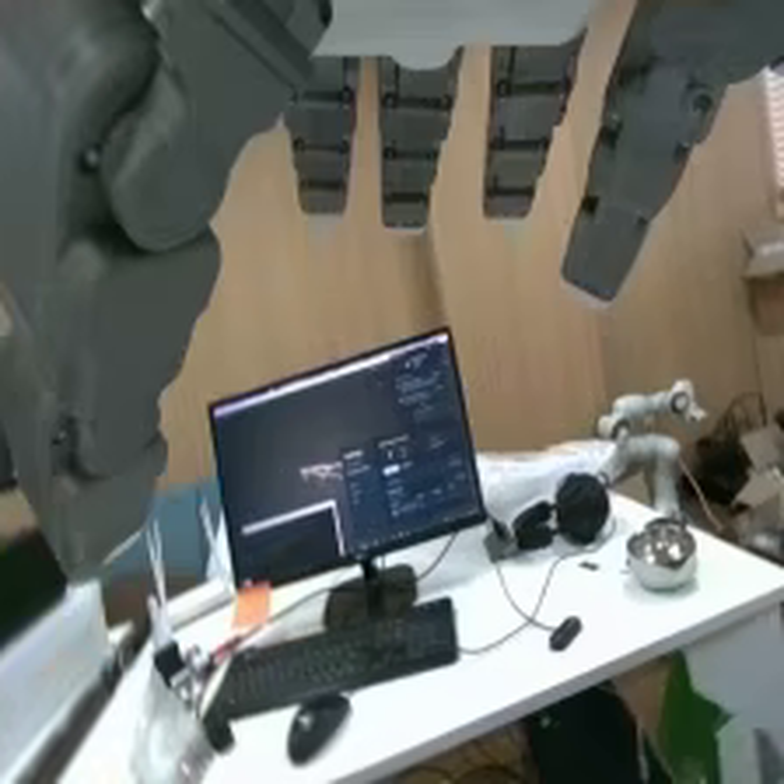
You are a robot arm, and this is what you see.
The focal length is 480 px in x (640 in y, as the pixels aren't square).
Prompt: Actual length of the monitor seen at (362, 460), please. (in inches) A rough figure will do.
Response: 21in

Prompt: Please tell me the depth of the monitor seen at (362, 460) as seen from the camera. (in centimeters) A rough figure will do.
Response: 103cm

